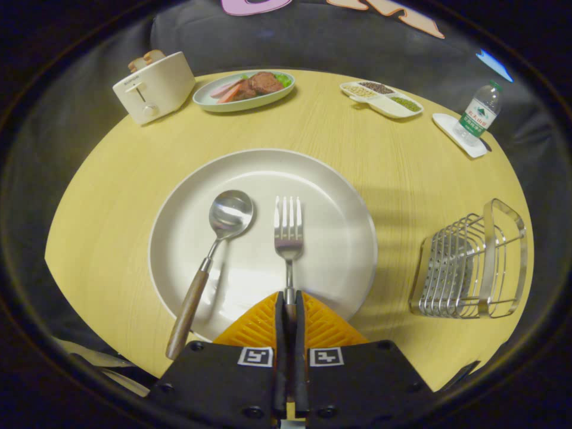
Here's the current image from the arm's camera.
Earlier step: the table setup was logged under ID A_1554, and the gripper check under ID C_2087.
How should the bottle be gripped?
Gently around its body, keeping it upright
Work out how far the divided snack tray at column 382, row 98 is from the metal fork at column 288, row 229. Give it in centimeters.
38.3
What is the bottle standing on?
The bottle is standing on a small white dish.
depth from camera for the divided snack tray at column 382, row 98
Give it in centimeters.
30.6
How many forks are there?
Just one
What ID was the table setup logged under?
The table setup was logged under ID A_1554.
